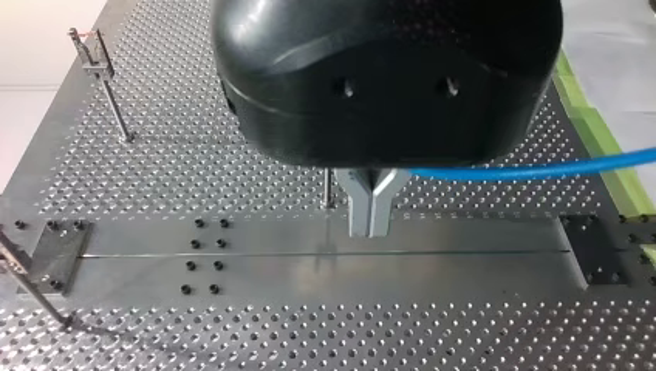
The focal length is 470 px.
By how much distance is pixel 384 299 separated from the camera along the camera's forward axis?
52.0 centimetres

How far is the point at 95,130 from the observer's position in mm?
679

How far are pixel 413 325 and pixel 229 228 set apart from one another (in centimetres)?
24.6

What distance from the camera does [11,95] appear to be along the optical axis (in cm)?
176.0

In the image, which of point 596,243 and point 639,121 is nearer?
point 596,243

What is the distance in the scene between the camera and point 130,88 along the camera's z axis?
2.432 feet

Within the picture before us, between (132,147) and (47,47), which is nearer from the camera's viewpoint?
(132,147)

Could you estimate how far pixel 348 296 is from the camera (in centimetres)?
52.0

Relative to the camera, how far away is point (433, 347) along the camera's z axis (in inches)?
19.12

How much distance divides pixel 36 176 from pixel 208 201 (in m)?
0.232

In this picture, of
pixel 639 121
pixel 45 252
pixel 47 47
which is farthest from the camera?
pixel 47 47

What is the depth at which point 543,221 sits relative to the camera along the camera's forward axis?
0.594 metres

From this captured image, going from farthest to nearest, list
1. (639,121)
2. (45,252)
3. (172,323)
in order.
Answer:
(639,121)
(45,252)
(172,323)

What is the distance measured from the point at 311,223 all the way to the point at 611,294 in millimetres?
352

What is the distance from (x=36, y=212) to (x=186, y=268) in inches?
8.39

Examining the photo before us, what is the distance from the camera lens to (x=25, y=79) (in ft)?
5.713

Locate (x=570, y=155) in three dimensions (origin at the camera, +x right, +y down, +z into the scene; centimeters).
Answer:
(33.6, -6.4, 67.0)

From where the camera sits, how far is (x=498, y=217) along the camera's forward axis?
0.597 m

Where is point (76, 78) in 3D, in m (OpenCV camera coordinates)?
(-0.411, -0.195, 0.755)

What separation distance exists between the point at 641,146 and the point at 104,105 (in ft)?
2.619

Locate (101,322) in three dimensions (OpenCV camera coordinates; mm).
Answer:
(-244, 129, 498)

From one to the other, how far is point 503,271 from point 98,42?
0.544 m

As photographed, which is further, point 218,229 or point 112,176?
point 112,176
